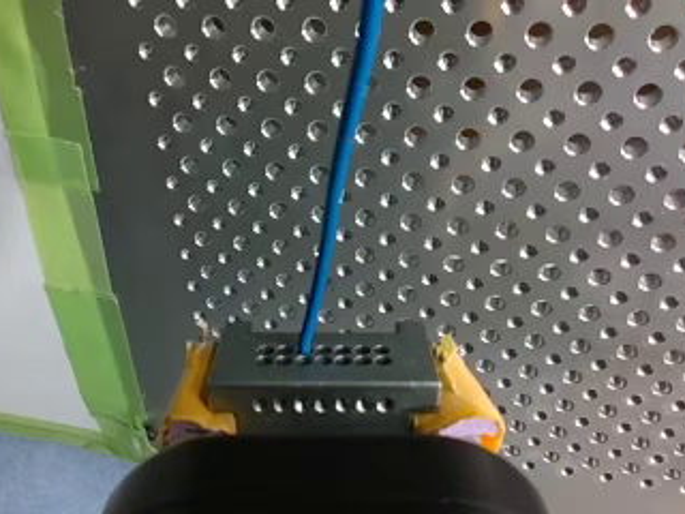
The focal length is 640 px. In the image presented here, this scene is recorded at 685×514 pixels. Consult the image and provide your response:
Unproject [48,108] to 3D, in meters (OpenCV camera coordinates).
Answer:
(-0.131, -0.066, 0.285)

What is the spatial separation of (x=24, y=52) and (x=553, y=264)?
0.797 feet

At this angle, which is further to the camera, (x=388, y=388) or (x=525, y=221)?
(x=525, y=221)

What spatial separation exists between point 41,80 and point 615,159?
9.39 inches

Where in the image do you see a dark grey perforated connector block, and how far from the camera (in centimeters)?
(324,360), 11.9 centimeters

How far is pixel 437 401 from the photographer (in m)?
0.114

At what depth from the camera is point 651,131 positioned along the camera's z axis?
24.3cm

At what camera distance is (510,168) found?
26.1 centimetres

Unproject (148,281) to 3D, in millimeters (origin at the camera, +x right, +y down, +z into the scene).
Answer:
(-102, 13, 335)

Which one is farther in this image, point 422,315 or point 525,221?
point 422,315

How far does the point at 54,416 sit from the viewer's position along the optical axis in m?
0.432

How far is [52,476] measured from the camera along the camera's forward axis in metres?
0.486

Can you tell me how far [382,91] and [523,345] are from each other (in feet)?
0.461

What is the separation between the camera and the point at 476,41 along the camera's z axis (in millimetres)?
236

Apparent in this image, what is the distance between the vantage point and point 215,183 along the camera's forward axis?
0.294 metres

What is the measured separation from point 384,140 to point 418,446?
19.3 centimetres

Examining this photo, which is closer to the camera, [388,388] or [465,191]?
[388,388]

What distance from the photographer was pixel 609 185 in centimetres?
25.7
